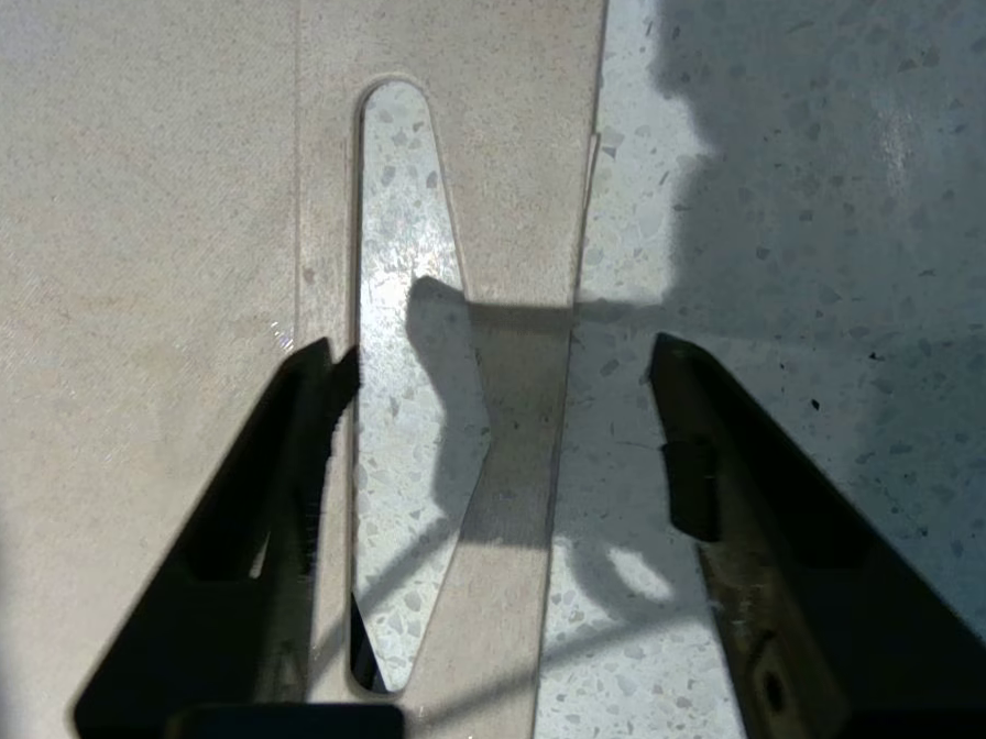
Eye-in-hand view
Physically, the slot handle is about 13.0 centimetres in length.
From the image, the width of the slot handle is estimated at 2.8 centimetres.
